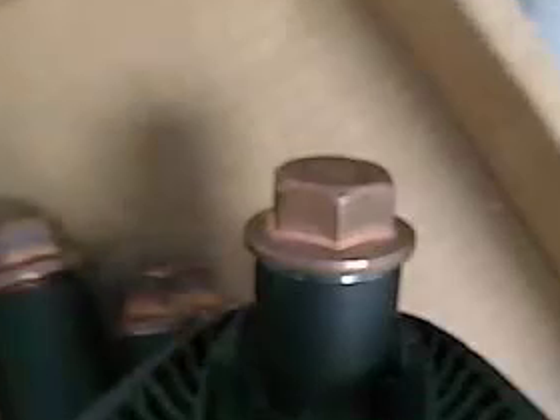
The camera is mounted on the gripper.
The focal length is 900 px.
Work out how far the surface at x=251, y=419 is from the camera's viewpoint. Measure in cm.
about 11.9 centimetres
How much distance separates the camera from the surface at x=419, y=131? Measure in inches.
about 6.4 inches
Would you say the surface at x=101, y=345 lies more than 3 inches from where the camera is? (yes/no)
yes
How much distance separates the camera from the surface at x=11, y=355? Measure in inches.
about 5.7 inches
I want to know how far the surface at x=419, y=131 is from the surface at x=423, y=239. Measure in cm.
about 2.0 centimetres
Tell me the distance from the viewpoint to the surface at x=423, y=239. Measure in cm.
about 16.1 centimetres
